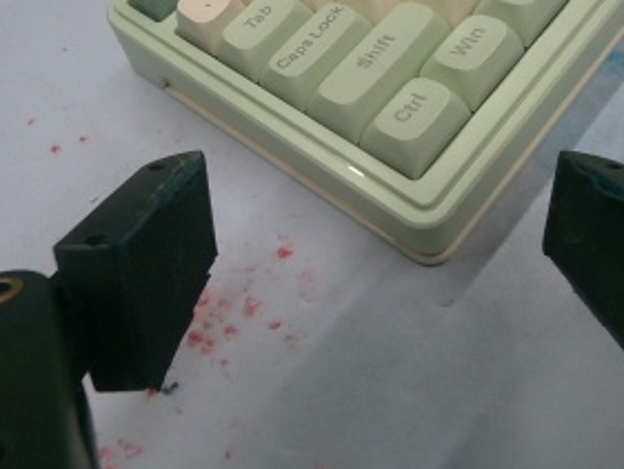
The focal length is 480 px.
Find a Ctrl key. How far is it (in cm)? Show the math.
Position in the image: (409, 134)
Opposite edges: (385, 163), (445, 89)
Size in the image = √((445 - 385)² + (163 - 89)²) = 95 px
Real size ≈ 2.2 cm
Distance = focal length × real size / size in the image = 480 × 2.2 / 95 = 11.1 cm
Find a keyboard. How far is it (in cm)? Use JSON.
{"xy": [391, 63], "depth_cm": 12.0}
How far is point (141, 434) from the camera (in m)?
0.12
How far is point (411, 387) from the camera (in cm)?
11.3
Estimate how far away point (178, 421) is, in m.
0.12
